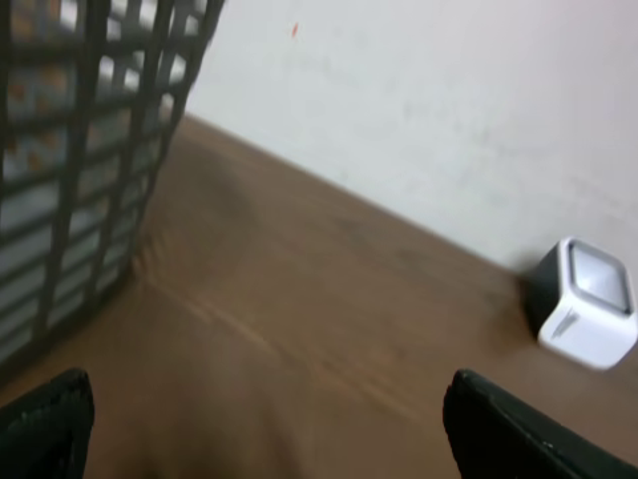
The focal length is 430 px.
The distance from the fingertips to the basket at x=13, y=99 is 0.11m.
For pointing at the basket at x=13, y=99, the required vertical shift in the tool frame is up.
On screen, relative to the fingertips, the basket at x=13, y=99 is higher.
